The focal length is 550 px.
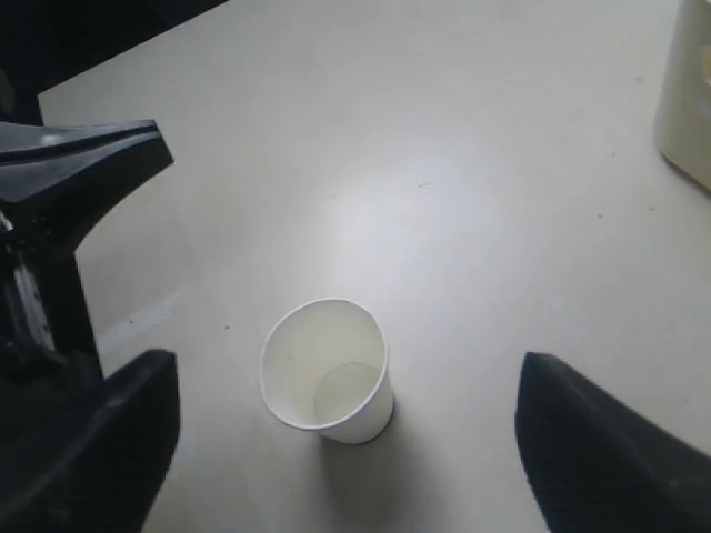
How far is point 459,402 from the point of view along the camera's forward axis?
0.351 m

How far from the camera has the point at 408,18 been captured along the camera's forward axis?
578 millimetres

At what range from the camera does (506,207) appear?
1.393 feet

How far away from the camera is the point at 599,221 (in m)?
0.401

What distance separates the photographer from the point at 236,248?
0.461 m

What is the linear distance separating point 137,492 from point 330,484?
265mm

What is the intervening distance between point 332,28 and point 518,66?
0.210 meters

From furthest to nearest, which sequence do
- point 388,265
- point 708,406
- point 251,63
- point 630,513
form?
1. point 251,63
2. point 388,265
3. point 708,406
4. point 630,513

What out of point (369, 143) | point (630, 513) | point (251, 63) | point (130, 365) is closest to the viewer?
point (630, 513)

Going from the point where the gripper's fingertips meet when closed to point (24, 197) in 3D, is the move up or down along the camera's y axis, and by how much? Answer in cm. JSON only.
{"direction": "up", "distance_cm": 5.1}

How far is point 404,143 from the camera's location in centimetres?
48.4

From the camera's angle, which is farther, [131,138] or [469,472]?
[469,472]

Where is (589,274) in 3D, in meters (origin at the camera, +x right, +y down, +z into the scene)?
(0.163, 0.022, 0.380)

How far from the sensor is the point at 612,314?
14.22 inches

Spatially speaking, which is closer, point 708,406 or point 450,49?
point 708,406

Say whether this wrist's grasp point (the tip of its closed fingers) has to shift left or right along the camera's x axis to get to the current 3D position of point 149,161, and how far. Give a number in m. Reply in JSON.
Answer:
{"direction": "left", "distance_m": 0.096}

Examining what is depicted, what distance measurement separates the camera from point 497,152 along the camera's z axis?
456 mm

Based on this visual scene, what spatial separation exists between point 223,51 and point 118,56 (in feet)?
0.476

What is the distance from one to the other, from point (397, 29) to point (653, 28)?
239 mm

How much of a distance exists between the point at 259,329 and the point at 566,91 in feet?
1.072

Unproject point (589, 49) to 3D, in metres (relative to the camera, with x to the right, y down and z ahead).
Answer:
(0.212, -0.174, 0.496)

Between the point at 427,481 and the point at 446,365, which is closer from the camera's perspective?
the point at 427,481

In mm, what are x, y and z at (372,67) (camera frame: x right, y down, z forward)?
(19, -176, 549)

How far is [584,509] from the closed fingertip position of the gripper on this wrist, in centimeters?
5.0

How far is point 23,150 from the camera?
0.767ft

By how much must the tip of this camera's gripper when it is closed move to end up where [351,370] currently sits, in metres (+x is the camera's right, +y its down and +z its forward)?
(-0.001, 0.055, 0.254)

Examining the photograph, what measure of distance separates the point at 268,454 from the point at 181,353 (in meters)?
0.109
